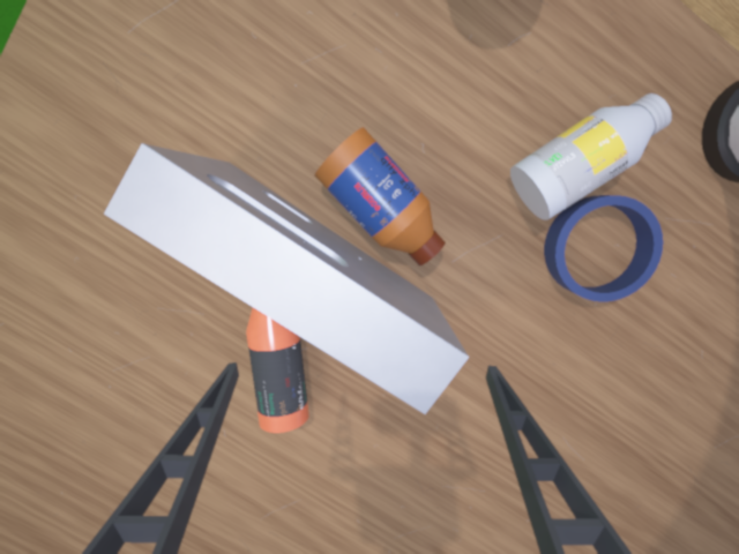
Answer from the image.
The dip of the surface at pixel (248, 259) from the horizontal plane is 0 deg.
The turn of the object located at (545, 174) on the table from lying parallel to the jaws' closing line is 35 deg.
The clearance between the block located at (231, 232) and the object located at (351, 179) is 15 millimetres.
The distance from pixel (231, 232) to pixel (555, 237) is 268 millimetres.
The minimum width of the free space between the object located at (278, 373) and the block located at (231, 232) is 14 millimetres.
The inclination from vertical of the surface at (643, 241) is 0 deg.
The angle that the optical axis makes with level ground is 78 deg.
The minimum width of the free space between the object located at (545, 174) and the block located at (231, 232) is 114 millimetres.
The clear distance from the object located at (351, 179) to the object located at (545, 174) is 73 millimetres.
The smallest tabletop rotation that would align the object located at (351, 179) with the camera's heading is 42 deg.
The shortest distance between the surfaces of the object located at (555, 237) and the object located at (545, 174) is 8 millimetres.
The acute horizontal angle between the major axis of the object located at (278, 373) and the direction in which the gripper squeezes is 85 deg.
